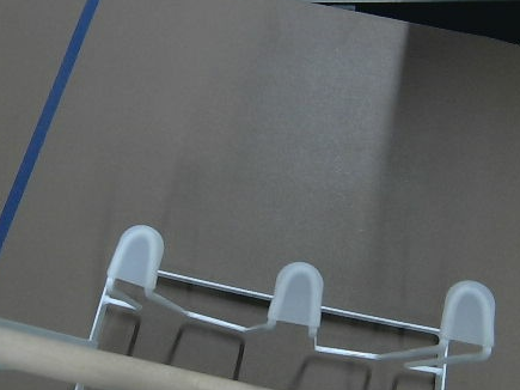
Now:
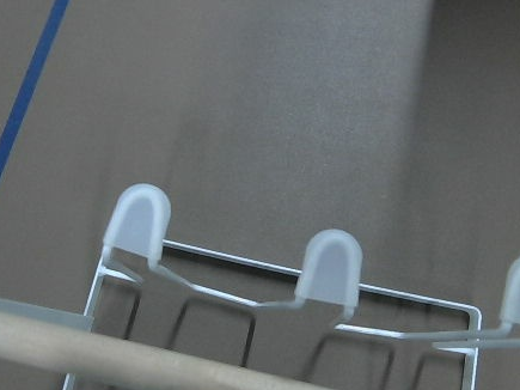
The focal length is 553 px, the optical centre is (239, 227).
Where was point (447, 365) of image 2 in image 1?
[419, 384]
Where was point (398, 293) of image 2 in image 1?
[373, 318]
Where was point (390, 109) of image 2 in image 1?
[365, 151]
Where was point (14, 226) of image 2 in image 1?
[27, 260]
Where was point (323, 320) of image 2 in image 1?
[306, 342]
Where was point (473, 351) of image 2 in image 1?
[442, 370]
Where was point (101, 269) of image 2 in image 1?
[104, 298]
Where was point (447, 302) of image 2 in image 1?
[417, 325]
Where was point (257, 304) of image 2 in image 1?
[245, 329]
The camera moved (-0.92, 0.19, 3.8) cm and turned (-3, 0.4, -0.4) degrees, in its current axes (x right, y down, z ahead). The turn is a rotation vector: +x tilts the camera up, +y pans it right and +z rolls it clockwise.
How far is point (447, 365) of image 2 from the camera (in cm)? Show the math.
In image 1: (419, 384)
Lens distortion: small
With the camera's turn undone = (419, 384) rotated by (3, -0.4, 0.4) degrees = (411, 354)
Shift in x = 411 - 447 = -36 px
Pixels from centre = 411 - 239 = 172 px
Depth = (focal length × move right - pixels from centre × move ahead) / shift = (553 × (-0.92) - 172 × 3.8) / (-36) = (-508.76 - 653.6) / (-36) = -1162.36 / (-36) = 32.3 cm
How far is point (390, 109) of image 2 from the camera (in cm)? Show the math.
In image 1: (365, 151)
Lens distortion: small
With the camera's turn undone = (365, 151) rotated by (3, -0.4, 0.4) degrees = (363, 122)
Shift in x = 363 - 390 = -27 px
Pixels from centre = 363 - 239 = 124 px
Depth = (focal length × move right - pixels from centre × move ahead) / shift = (553 × (-0.92) - 124 × 3.8) / (-27) = (-508.76 - 471.2) / (-27) = -979.96 / (-27) = 36.3 cm
